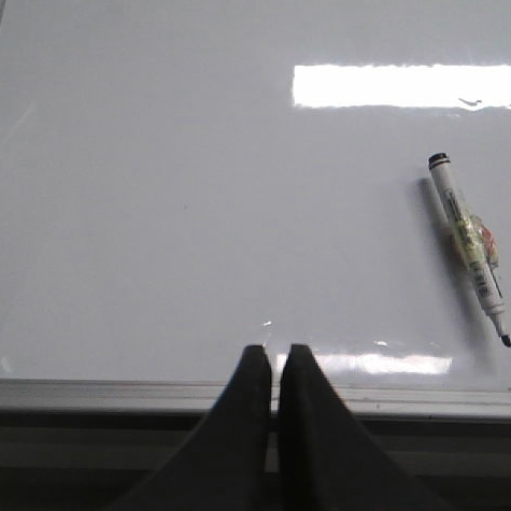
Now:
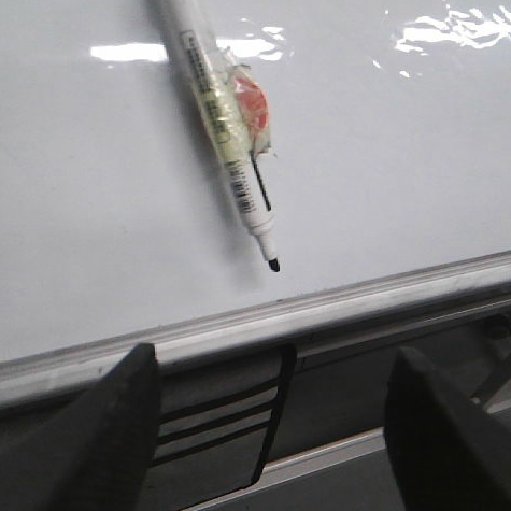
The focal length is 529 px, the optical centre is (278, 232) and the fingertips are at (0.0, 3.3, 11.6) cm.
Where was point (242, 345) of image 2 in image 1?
[482, 416]
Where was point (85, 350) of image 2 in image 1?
[368, 389]
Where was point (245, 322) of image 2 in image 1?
[482, 398]
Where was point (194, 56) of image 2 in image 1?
[452, 202]
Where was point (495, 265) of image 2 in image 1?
out of view
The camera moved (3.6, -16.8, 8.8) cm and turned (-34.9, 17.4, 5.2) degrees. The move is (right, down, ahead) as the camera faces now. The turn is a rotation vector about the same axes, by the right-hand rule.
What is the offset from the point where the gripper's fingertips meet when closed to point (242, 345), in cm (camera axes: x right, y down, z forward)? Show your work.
Same point in image 1: (482, 416)
Lens distortion: small
Without the rotation = (482, 416) rotated by (34.9, -17.4, -5.2) degrees = (307, 69)
Shift in y = 69 - 345 = -276 px
Pixels from centre = 69 - 232 = -163 px
Depth = (focal length * move down - pixels from centre * move ahead) / shift = (529 * (-16.8) - (-163) * 8.8) / (-276) = (-8887.2 - (-1434.4)) / (-276) = -7452.8 / (-276) = 27.0 cm
Right of the camera = (x - centre x) * depth / focal length = (242 - 278) * 27.0 / 529 = -1.8 cm
Down from the camera = (y - centre y) * depth / focal length = (345 - 232) * 27.0 / 529 = 5.8 cm
From the fingertips = (right, down, depth) - fingertips = (-1.8, 5.8, 27.0) - (0.0, 3.3, 11.6) = (-1.8, 2.5, 15.4) cm
Is that point where the fingertips would close? no
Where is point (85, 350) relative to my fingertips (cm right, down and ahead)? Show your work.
Same point in image 1: (368, 389)
Lens distortion: small
Without the rotation = (368, 389) rotated by (34.9, -17.4, -5.2) degrees = (200, 53)
Shift in y = 53 - 350 = -297 px
Pixels from centre = 53 - 232 = -179 px
Depth = (focal length * move down - pixels from centre * move ahead) / shift = (529 * (-16.8) - (-179) * 8.8) / (-297) = (-8887.2 - (-1575.2)) / (-297) = -7312 / (-297) = 24.6 cm
Right of the camera = (x - centre x) * depth / focal length = (85 - 278) * 24.6 / 529 = -9.0 cm
Down from the camera = (y - centre y) * depth / focal length = (350 - 232) * 24.6 / 529 = 5.5 cm
From the fingertips = (right, down, depth) - fingertips = (-9.0, 5.5, 24.6) - (0.0, 3.3, 11.6) = (-9.0, 2.2, 13.0) cm
Is that point where the fingertips would close? no
